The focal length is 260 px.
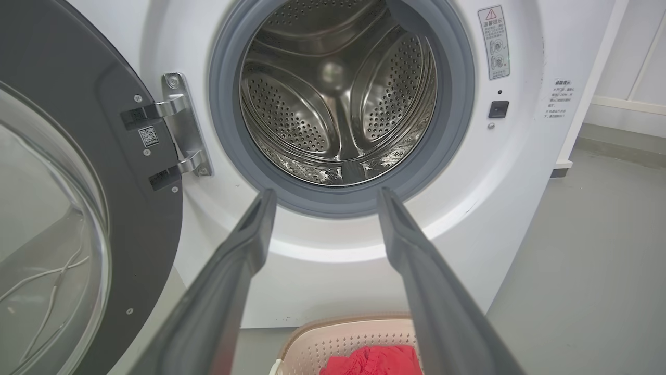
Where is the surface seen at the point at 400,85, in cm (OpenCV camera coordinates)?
(20.2, -27.1, 74.6)

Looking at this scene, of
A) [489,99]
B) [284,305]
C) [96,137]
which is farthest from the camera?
[284,305]

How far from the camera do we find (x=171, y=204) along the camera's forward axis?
0.320 meters

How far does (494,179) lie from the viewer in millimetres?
371

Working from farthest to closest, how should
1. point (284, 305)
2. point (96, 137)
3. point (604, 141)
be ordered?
point (604, 141), point (284, 305), point (96, 137)

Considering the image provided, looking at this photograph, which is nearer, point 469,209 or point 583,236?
point 469,209

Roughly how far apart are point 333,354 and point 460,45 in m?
0.536

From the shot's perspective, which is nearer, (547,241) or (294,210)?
(294,210)

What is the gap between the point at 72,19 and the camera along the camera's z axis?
0.684 feet

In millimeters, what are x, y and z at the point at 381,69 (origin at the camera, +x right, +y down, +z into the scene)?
(142, -306, 719)

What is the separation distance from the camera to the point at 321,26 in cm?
62.2

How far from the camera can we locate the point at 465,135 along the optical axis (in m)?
0.356

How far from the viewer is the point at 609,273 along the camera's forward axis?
2.121 feet

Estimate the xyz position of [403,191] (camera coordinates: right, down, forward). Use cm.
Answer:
(11.2, 2.2, 39.6)

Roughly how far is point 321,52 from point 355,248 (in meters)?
0.507

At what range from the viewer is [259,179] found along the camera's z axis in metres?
0.387

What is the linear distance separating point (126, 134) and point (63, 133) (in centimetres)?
5.1

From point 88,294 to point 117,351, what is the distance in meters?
0.124

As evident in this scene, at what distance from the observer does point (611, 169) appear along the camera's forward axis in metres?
1.096

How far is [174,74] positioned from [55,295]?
0.267 meters

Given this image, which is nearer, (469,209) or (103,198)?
(103,198)

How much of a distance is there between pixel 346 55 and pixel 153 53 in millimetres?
498

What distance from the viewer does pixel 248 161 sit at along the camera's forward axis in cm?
37.3
